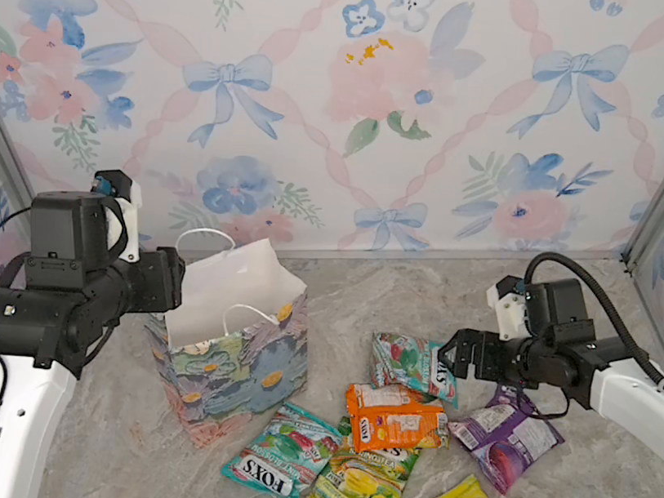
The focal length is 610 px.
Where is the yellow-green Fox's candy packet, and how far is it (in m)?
(364, 488), 0.889 m
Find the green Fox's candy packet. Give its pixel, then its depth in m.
(288, 459), 0.914 m
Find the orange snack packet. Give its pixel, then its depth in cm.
(400, 418), 95.8 cm
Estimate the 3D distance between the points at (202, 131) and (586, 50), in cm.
63.4
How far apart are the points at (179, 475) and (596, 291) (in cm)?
63.9
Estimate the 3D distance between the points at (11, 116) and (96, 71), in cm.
18.1
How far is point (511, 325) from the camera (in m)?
1.128
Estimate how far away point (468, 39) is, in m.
0.939
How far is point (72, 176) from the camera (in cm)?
112.2
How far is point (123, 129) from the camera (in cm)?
104.9
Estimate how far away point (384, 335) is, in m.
1.070
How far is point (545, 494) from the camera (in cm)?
91.9
